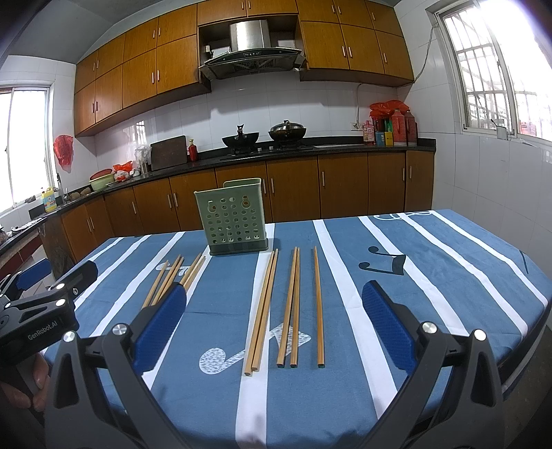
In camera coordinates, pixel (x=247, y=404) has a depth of 15.0 cm.
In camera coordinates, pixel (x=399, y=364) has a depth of 6.1 cm.
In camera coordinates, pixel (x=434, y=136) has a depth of 141.7 cm.
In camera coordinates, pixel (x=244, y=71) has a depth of 158.6 cm.
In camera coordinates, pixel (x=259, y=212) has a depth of 41.8 cm.
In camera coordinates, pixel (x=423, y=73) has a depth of 122.8 cm.
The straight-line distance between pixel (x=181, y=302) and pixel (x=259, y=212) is 32.4 cm.
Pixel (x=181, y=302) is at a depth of 10.2 cm.
